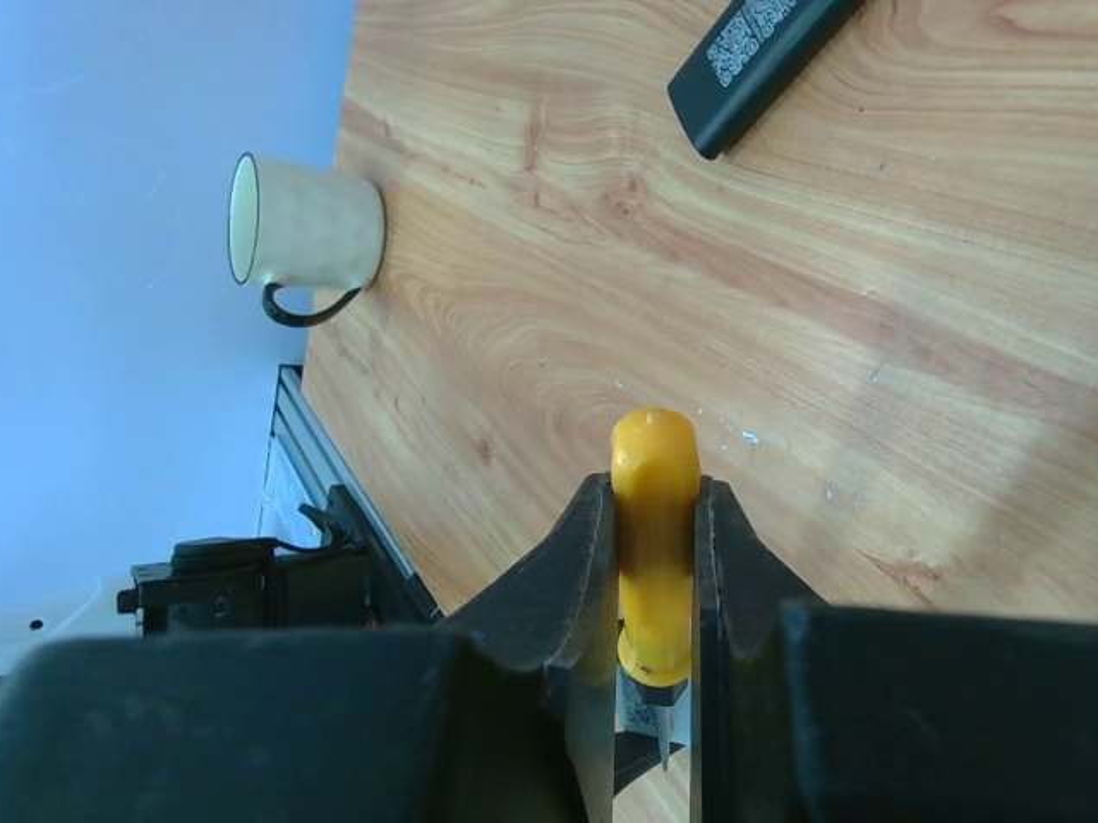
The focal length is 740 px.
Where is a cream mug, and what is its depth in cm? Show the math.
Location: (304, 230)
Endpoints: (285, 325), (317, 169)
Apparent span = √((317 − 285)² + (325 − 169)²) = 159 px
Real span ≈ 11.0 cm
Distance = focal length × real span / apparent span = 740 × 11.0 / 159 = 51.2 cm
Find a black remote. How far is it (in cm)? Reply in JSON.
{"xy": [754, 52], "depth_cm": 24.4}
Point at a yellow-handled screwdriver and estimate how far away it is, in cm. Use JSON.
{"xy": [652, 438], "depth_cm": 12.4}
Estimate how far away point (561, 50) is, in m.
0.359
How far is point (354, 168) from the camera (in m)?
0.583
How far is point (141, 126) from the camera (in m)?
0.577
